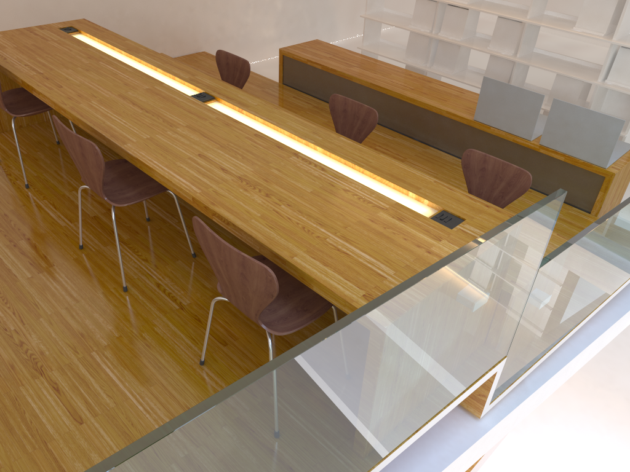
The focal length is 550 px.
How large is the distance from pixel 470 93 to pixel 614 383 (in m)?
3.33

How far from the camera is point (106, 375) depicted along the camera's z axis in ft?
6.59

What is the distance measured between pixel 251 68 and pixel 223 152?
4663 millimetres

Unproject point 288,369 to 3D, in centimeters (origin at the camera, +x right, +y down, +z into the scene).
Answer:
(-5, 28, 113)

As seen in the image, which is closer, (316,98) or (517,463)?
(316,98)

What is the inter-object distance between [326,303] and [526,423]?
13.3 feet

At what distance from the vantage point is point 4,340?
83.6 inches

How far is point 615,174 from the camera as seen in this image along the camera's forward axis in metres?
3.47

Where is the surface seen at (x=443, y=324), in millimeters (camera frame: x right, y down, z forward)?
(370, 256, 1574)

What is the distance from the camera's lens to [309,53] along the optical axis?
513cm

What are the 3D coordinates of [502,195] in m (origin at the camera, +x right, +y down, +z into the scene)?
(0.96, -0.21, 2.79)

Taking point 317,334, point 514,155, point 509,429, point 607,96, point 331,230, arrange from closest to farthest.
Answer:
point 317,334
point 331,230
point 509,429
point 514,155
point 607,96

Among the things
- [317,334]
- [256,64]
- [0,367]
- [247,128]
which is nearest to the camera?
[317,334]

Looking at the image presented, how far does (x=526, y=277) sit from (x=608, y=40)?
10.6 feet

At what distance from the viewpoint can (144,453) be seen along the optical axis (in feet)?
3.09

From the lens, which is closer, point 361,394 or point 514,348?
point 361,394

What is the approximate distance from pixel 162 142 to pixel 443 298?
1348 millimetres

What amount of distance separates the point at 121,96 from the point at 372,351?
75.1 inches

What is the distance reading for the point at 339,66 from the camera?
4.88 m

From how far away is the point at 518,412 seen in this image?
256 cm

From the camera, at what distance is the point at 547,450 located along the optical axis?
484 centimetres

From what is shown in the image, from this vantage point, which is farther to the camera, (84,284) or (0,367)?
(84,284)

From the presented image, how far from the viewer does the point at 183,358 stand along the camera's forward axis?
2.09 meters
